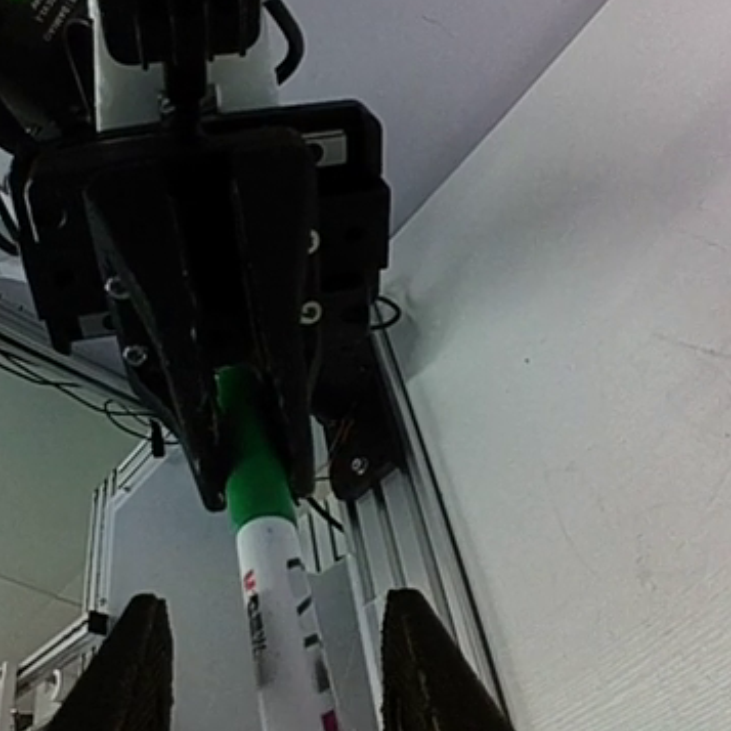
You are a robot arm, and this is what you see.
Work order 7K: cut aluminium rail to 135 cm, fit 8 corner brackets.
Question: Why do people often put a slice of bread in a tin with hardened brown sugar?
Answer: The sugar takes up moisture from the bread and softens again.

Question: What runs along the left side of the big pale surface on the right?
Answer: A grooved metal rail runs next to the pale surface on its left.

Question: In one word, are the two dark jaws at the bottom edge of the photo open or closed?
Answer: Open

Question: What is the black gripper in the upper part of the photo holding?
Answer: A white and green marker

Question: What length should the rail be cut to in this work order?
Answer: The rail should be cut to 135 cm.

